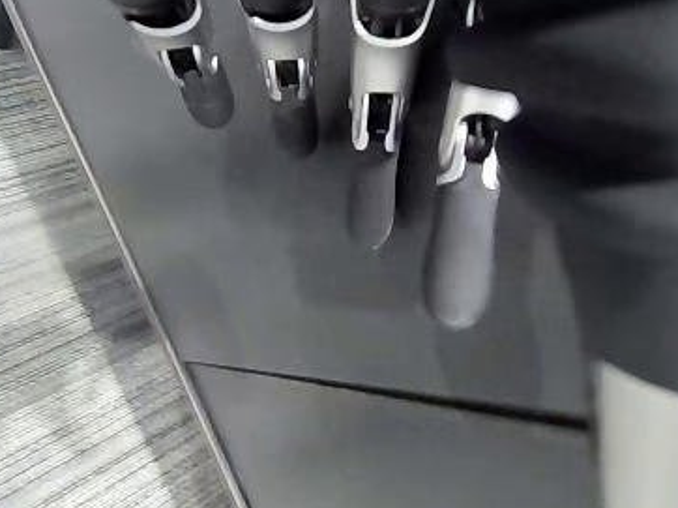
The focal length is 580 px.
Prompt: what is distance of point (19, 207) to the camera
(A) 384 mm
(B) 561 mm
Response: (B) 561 mm

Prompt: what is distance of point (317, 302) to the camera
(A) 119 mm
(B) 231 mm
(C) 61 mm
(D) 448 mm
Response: (B) 231 mm

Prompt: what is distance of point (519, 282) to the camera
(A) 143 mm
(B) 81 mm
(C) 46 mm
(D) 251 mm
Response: (A) 143 mm

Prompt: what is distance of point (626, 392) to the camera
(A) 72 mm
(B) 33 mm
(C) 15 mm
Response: (A) 72 mm

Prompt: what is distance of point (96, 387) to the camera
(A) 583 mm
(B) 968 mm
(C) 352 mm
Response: (A) 583 mm

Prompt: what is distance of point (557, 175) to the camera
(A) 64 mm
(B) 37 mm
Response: (A) 64 mm

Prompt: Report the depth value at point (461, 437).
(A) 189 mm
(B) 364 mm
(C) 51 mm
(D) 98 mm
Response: (A) 189 mm

